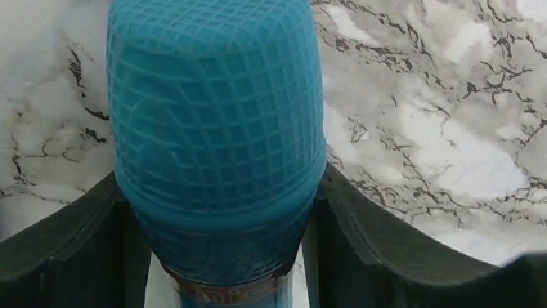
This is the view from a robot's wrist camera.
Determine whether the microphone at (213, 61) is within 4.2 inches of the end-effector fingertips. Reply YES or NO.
YES
